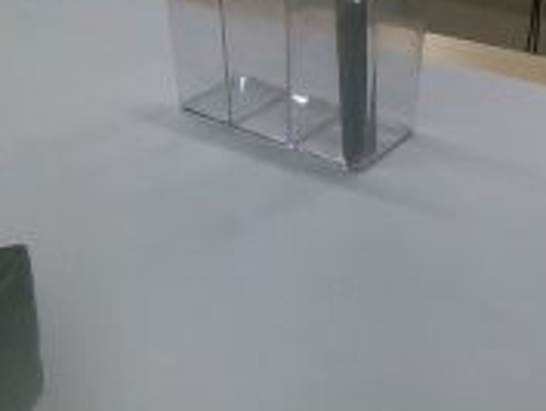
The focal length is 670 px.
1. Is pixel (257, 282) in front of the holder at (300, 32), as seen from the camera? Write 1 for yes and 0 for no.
1
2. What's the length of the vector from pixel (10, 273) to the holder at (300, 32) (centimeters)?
around 24.5 centimeters
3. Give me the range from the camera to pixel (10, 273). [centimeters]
around 8.2 centimeters
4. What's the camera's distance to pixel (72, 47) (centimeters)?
around 47.9 centimeters
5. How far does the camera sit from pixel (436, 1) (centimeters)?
around 153.9 centimeters
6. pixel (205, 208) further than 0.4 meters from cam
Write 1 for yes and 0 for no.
0
